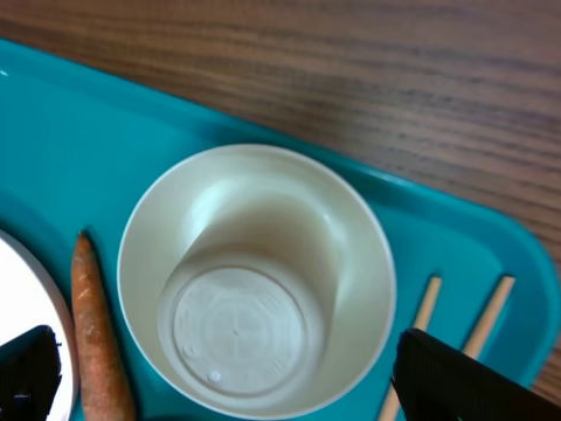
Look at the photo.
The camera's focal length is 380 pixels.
Q: Would the carrot appear on the left or right if this photo were shown unmirrored?
A: Left
Q: For which would a laser rangefinder at the camera measure a longer light flight time: the carrot or the cup?
A: The carrot
Q: If I'm facing the camera, should I look to my left or right of the cup to find the carrot?
A: Right
Q: For a time-of-flight sensor at the lens, would the cup or the carrot return its echo later? Answer the cup or the carrot.
A: The carrot
